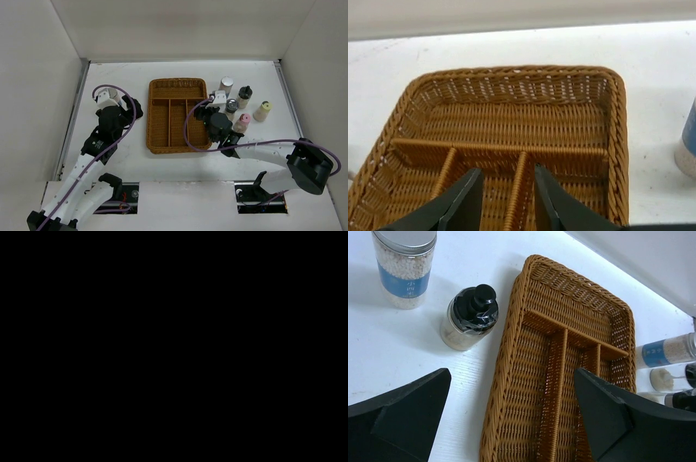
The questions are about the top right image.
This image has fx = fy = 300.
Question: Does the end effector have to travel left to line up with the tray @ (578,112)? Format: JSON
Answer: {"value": false}

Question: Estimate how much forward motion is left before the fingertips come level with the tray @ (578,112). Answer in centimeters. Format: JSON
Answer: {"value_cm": 19.7}

